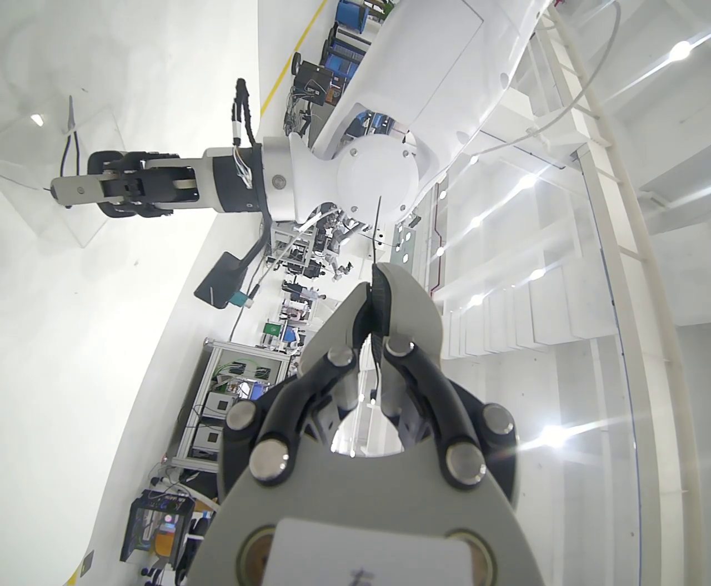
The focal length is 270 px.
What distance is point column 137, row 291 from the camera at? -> 39.6 cm.
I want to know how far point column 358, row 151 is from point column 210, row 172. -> 11.9 cm.
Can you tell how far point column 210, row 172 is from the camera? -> 20.3 cm.
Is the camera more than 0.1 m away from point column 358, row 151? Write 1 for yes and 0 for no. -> 1
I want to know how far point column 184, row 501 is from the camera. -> 227.5 cm.
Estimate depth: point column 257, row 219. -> 369.3 cm.
